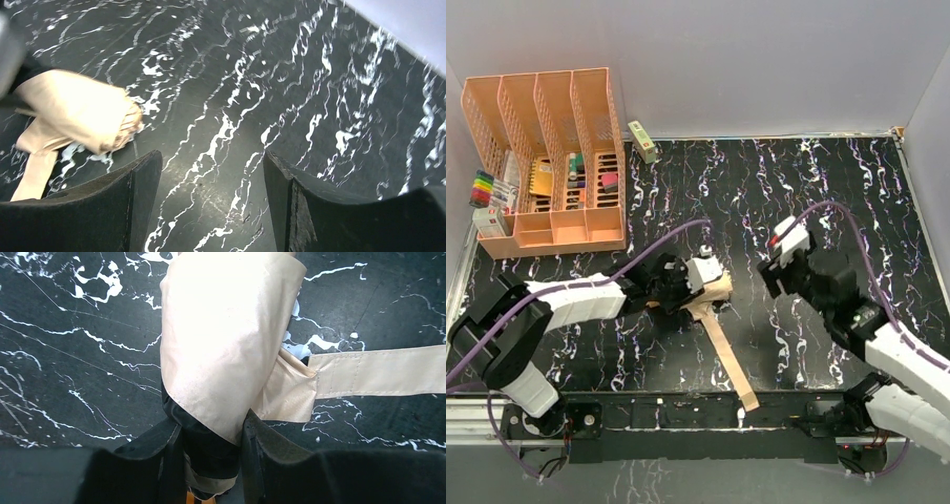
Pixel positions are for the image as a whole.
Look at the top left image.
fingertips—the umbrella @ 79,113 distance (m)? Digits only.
0.15
